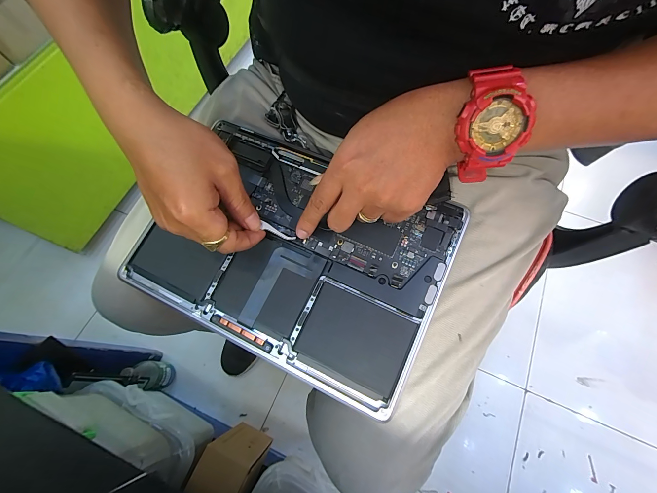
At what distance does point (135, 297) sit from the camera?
318 mm

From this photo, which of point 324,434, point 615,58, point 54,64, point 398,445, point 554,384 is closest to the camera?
point 615,58

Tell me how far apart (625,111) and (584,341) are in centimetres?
115.6

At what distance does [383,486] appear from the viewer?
249 mm

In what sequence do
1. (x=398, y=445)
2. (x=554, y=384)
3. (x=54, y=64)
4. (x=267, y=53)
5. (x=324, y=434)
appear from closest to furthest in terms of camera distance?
(x=398, y=445), (x=324, y=434), (x=267, y=53), (x=54, y=64), (x=554, y=384)

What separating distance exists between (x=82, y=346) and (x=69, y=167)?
536 mm

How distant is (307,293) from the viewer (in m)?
0.281

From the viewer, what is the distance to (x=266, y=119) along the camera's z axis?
1.118ft

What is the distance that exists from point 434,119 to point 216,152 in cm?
16.7

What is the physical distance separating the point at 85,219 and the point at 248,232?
3.014 ft

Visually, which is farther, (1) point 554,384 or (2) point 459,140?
(1) point 554,384

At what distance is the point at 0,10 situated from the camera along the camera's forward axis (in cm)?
58.0

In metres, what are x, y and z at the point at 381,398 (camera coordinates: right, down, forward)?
(0.044, 0.128, 0.250)

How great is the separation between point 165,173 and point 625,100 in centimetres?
31.3

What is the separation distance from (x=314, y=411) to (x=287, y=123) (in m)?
0.321

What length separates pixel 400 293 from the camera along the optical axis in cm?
27.1

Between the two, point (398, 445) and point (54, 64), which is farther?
point (54, 64)

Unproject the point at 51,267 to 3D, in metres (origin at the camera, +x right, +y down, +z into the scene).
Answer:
(-0.922, 0.071, 0.983)

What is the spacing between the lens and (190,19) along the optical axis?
37.2 cm

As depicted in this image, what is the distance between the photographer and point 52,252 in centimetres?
99.7

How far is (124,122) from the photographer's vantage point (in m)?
0.218

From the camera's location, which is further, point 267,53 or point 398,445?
point 267,53

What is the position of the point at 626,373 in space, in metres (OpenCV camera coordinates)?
(0.925, 0.394, 0.919)
